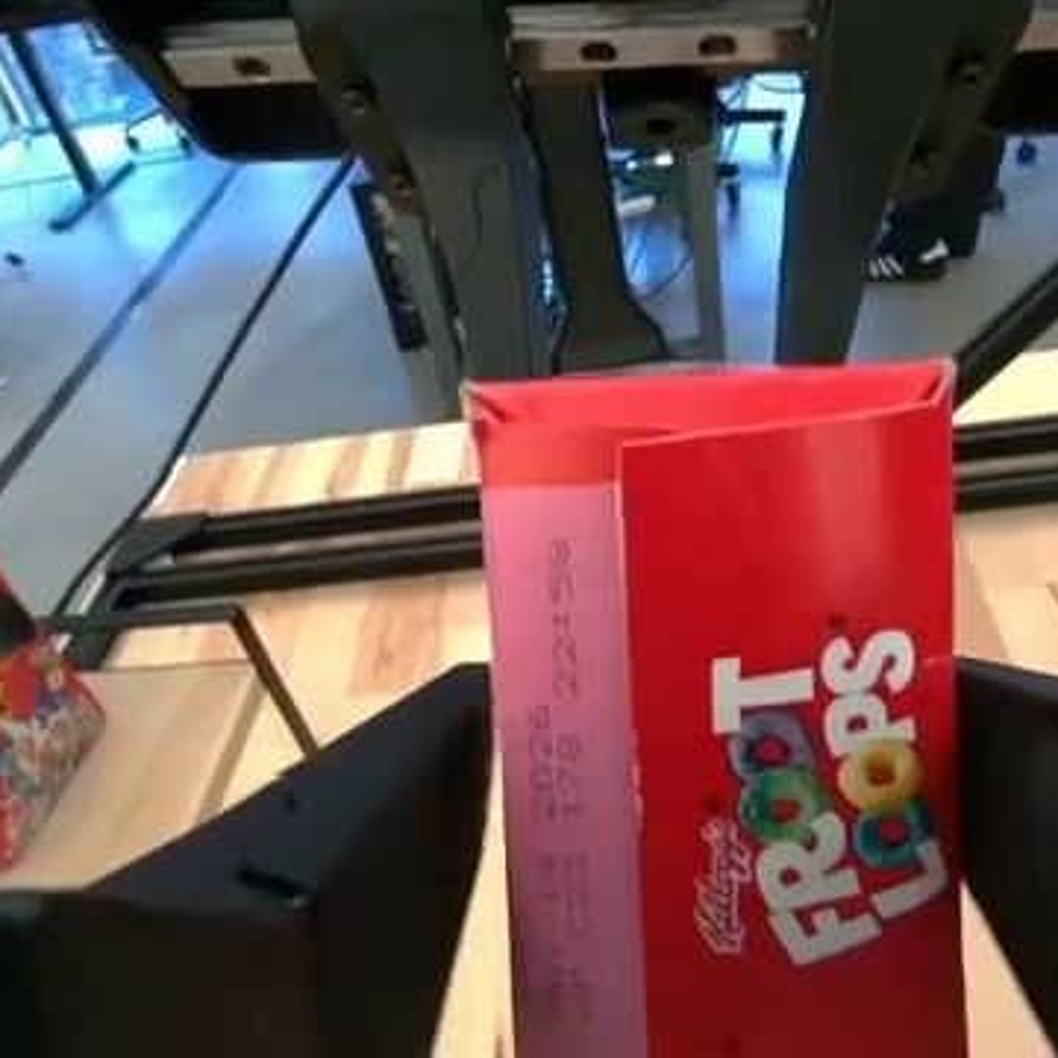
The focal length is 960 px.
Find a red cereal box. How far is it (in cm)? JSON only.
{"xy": [721, 504], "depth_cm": 7.8}
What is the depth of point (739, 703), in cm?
8.0
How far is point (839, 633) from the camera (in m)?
0.081
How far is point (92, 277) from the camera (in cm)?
351.2
